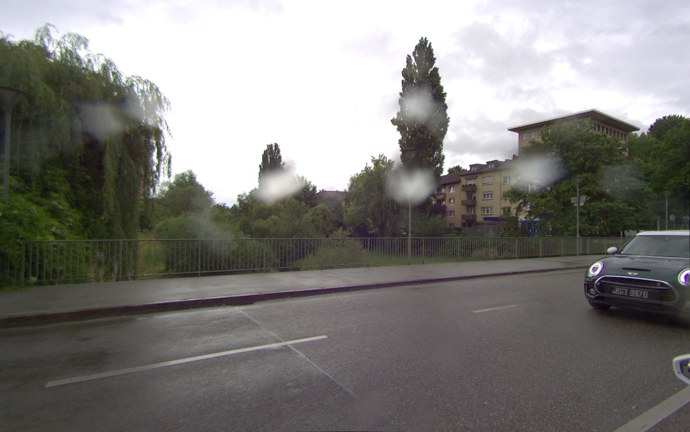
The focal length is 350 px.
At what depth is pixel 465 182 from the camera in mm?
72192

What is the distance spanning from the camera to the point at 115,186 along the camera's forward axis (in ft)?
43.7

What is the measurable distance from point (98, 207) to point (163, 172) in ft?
11.7

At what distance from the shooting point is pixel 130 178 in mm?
13166

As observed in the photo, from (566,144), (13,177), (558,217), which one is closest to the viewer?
(13,177)

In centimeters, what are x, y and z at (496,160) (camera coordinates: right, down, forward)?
(2918, -1092, 6953)

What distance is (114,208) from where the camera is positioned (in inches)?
509

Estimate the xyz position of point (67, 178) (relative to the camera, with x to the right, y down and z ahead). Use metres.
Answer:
(-9.49, -1.29, 11.99)

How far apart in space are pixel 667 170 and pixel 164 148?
53.0 meters

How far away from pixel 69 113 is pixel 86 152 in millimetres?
1448

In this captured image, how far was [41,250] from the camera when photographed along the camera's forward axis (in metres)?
8.64

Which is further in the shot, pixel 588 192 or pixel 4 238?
pixel 588 192

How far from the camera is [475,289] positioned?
28.1ft

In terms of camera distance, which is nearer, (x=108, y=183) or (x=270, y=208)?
(x=108, y=183)

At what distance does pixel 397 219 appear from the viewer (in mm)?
62047

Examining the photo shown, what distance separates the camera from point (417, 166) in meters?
65.1

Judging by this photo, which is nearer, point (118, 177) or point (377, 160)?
point (118, 177)

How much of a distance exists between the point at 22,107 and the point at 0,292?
19.4 ft

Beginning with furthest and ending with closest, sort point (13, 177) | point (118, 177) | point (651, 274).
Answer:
point (118, 177) > point (13, 177) > point (651, 274)

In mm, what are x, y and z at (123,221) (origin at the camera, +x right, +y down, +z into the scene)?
(-9081, 104, 14340)

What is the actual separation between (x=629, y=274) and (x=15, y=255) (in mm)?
12389

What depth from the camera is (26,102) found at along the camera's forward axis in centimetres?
1039

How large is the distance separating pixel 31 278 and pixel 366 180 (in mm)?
57212
